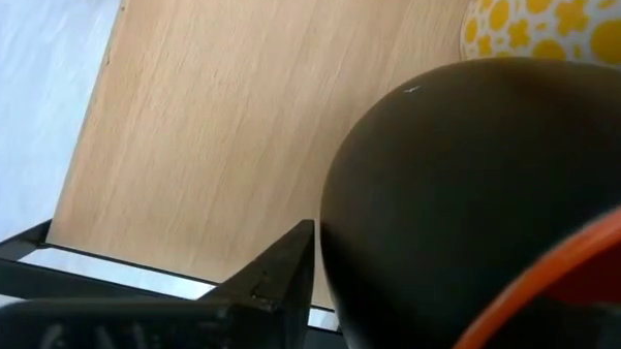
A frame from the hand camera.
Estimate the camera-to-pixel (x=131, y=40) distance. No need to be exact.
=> 13 centimeters.
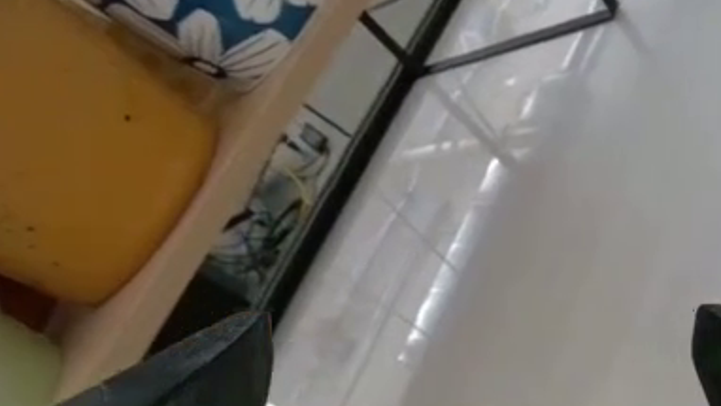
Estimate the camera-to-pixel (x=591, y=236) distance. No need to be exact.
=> 29 centimeters.
